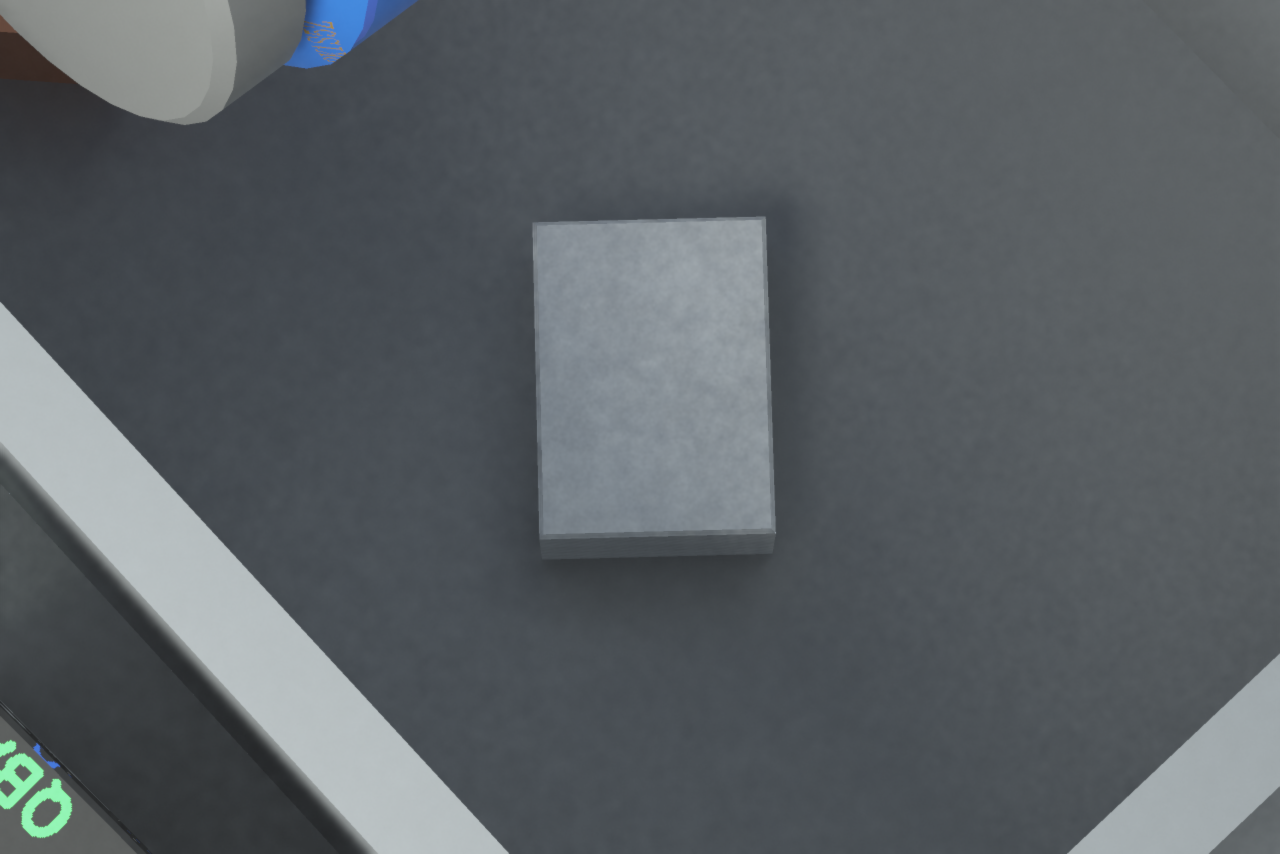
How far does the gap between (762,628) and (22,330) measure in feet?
0.632

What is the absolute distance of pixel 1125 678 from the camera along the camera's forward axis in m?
0.726

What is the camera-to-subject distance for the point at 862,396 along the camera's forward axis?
0.734 meters

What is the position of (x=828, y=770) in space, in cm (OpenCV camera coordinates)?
(3.0, 5.4, 72.3)

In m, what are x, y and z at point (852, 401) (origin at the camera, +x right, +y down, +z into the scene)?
(0.034, -0.004, 0.734)

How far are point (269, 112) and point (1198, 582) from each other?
16.7 cm

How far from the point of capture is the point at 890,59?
74.5cm

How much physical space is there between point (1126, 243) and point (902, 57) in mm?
47

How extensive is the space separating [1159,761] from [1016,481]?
0.163 ft

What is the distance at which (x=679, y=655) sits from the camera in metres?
0.726

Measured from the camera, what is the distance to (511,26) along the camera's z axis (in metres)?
0.746

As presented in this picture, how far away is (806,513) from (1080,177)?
71mm

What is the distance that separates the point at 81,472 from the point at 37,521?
0.160 m

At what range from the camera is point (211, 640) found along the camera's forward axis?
55.8 cm

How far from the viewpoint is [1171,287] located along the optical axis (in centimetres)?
73.8

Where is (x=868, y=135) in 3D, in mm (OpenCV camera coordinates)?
(37, -47, 743)

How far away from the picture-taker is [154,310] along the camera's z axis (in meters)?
0.737

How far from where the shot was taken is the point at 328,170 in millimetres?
742
